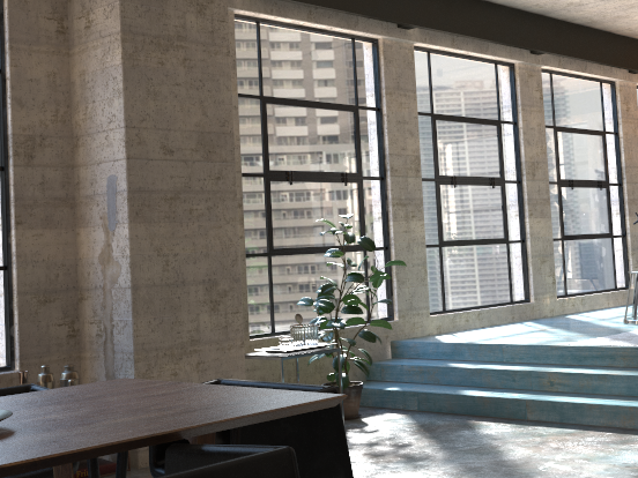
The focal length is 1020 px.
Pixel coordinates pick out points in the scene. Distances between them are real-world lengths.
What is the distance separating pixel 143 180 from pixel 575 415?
3.28m

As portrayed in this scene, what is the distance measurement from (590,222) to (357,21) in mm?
4447

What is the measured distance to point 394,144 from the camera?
362 inches

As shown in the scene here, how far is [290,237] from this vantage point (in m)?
8.29

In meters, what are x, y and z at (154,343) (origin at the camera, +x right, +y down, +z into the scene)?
(-1.03, 0.65, 6.45)

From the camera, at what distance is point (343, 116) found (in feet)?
29.0

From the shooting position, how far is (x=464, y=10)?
9.73 meters

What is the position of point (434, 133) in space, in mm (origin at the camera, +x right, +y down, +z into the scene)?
(1097, -1010, 9738)

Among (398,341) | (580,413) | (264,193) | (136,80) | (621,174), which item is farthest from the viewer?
(621,174)

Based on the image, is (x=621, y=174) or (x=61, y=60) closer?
(x=61, y=60)

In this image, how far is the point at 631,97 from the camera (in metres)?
12.6

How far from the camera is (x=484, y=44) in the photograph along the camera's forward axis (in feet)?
33.6

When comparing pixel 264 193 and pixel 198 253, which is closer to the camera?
pixel 198 253

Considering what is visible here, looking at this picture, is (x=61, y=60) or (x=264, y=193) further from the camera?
(x=264, y=193)

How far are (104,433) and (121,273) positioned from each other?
136 inches

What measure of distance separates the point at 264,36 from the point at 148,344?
294 cm

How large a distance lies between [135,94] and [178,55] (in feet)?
1.49

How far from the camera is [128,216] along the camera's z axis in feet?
20.8

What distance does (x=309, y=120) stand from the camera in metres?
8.50

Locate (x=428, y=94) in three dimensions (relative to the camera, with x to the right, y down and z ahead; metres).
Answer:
(1.04, -1.38, 9.71)

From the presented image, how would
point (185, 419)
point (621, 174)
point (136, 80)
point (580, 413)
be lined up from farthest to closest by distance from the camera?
point (621, 174) → point (580, 413) → point (136, 80) → point (185, 419)

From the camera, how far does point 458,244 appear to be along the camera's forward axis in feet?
32.6

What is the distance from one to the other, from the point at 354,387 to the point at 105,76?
295 centimetres
